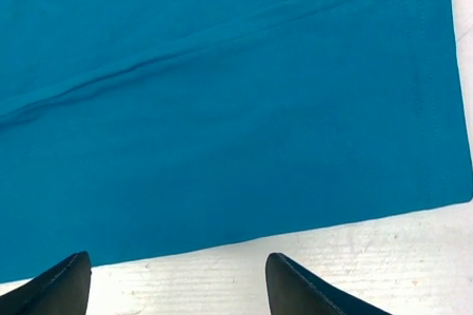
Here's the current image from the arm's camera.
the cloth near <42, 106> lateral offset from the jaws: 8 cm left
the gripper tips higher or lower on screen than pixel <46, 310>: higher
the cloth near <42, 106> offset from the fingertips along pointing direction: 13 cm
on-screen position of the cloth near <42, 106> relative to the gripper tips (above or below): above
